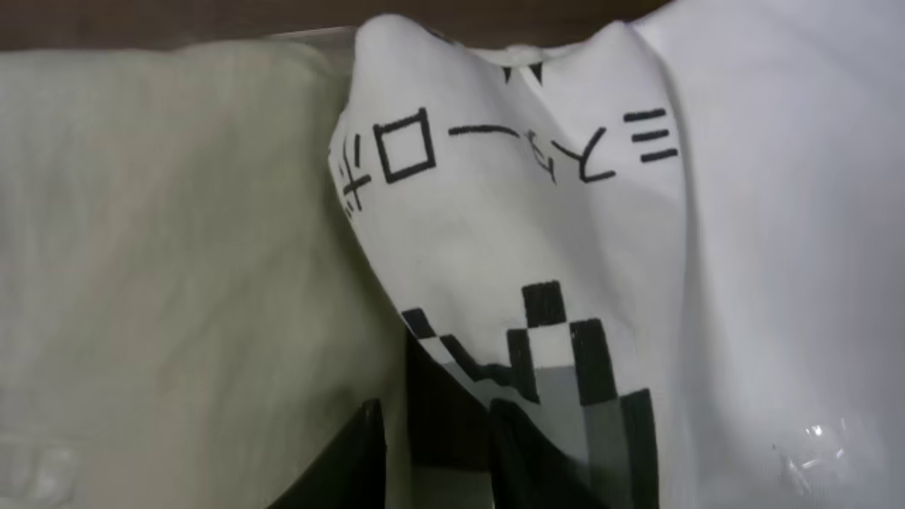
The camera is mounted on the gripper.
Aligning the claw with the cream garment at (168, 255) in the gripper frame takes 2.5 inches to the left and 1.1 inches up.
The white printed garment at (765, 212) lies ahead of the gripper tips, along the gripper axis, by 2.1 inches.
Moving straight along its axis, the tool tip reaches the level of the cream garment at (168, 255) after 0.8 inches.
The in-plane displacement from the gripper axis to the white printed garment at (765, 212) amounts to 3.6 inches to the right and 1.1 inches up.
